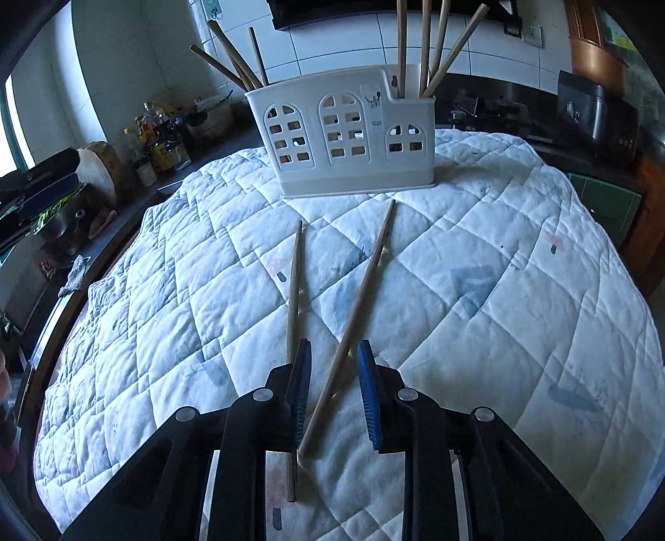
Question: Which is farther from the spot the photo was taken from, the spot at pixel 337,420 or the white caddy at 341,137?
Answer: The white caddy at 341,137

Question: Is the spot at pixel 352,289 or the spot at pixel 129,293 the nearer one?
Answer: The spot at pixel 352,289

Question: Find the real distance, not the image one, between the white caddy at 341,137 and the spot at pixel 316,156. Answer in cm.
Answer: 3.6 cm

Question: what's the gap in depth from the spot at pixel 316,398 to the spot at pixel 316,156
Answer in cm.
Answer: 11.4 cm

Question: I want to know how far the spot at pixel 158,157 is from the camera. Answer in cm.
Answer: 65.8 cm

Question: Guess how far the spot at pixel 233,136 is from the lens. Answer in cm.
Answer: 77.9 cm

Question: Calculate the distance from the spot at pixel 316,398 to the spot at pixel 158,157. Answer in cm.
Answer: 93.2 cm

